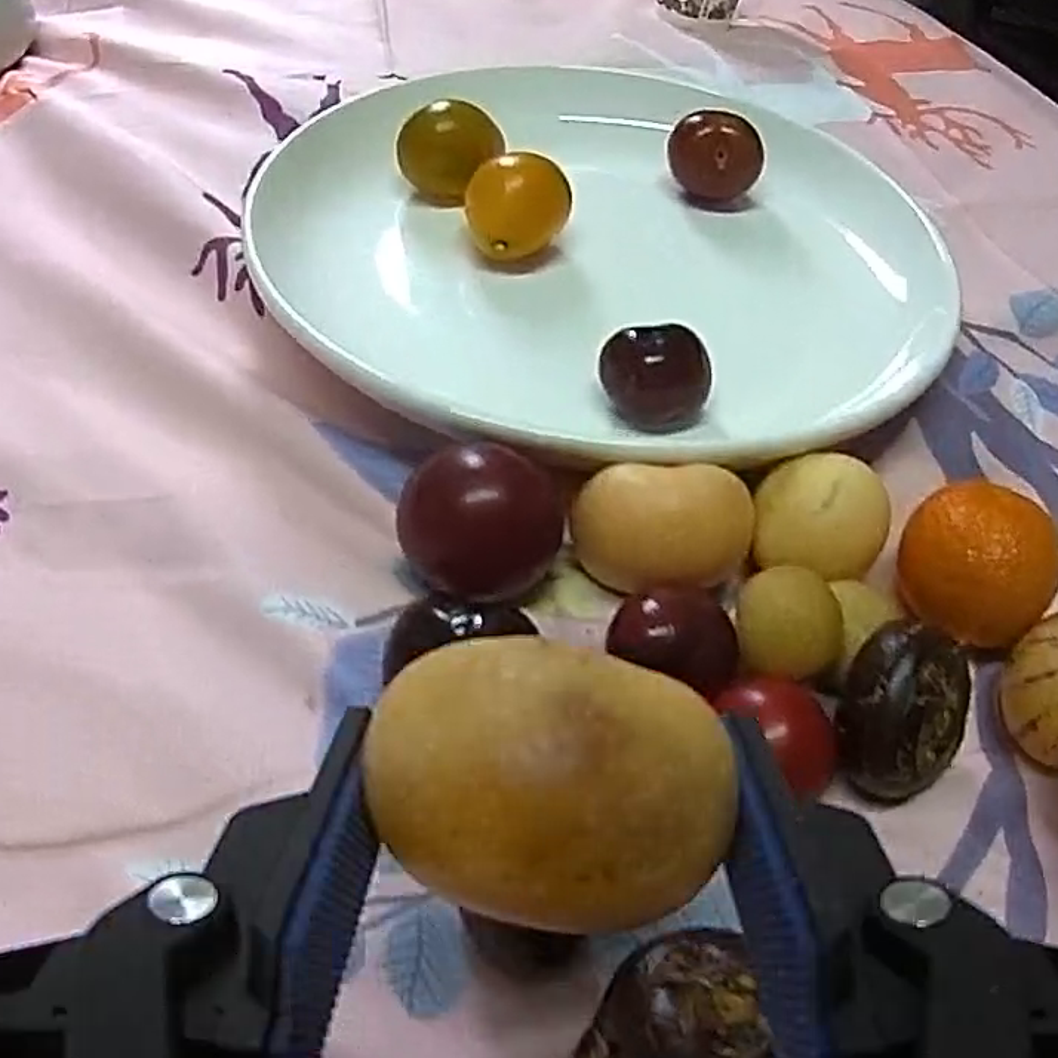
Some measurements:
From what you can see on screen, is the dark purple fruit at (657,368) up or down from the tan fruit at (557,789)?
up
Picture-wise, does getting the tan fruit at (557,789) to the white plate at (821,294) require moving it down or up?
up
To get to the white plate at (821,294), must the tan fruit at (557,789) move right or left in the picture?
right
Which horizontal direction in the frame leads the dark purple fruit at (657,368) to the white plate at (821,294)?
right
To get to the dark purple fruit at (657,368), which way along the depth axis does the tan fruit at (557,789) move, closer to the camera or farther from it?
farther
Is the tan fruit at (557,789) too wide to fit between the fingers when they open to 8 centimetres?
nope
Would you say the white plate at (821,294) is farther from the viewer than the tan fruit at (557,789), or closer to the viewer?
farther
